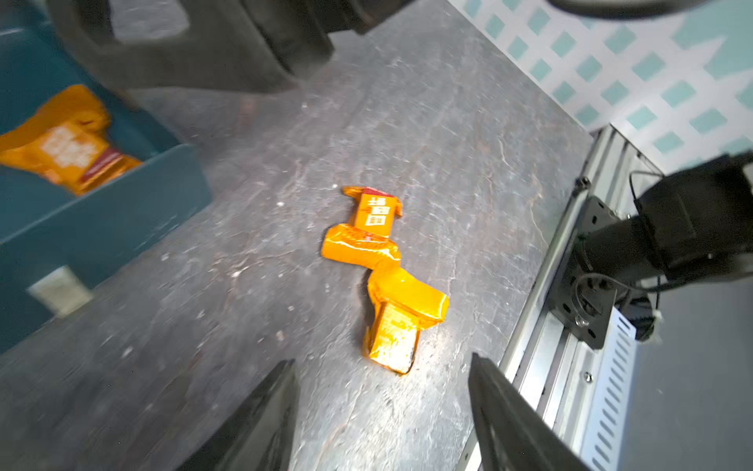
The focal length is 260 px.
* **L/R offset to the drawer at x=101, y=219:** 15.5 cm left
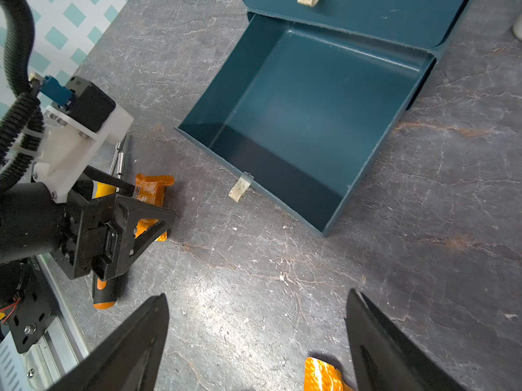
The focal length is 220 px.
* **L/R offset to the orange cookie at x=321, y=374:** 5.7 cm right
